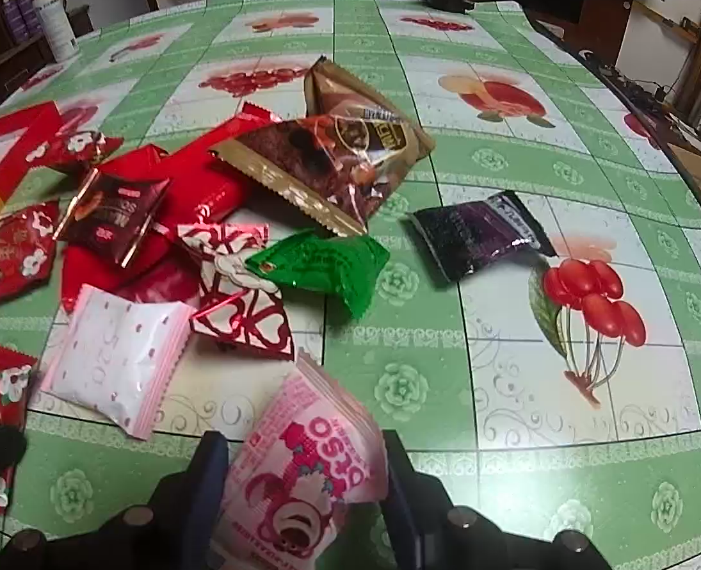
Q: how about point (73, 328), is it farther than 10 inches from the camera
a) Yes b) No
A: b)
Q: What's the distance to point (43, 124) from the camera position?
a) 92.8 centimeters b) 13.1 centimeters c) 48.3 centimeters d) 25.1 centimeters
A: d)
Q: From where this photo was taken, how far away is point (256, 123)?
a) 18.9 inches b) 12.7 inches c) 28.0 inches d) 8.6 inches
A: d)
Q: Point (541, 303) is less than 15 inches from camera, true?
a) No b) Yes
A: b)
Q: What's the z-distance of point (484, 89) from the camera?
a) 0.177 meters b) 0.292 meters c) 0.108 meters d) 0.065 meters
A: b)
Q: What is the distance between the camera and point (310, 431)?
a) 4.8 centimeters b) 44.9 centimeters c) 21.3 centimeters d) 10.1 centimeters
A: d)
